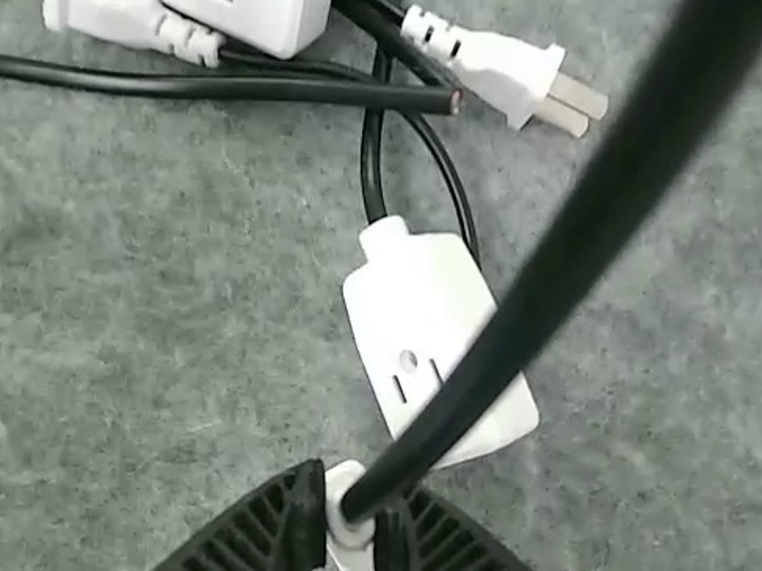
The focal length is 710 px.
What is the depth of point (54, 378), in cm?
17.3
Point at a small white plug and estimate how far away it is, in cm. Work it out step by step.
Pixel: (515, 76)
Edges: (435, 59), (608, 106)
Size in pixels = sqrt((608 - 435)^2 + (106 - 59)^2) = 179 px
Physical size: about 4.9 cm
Depth = focal length * physical size / size in pixels = 710 * 4.9 / 179 = 19.4 cm
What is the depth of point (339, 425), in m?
0.18
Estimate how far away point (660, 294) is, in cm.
19.0
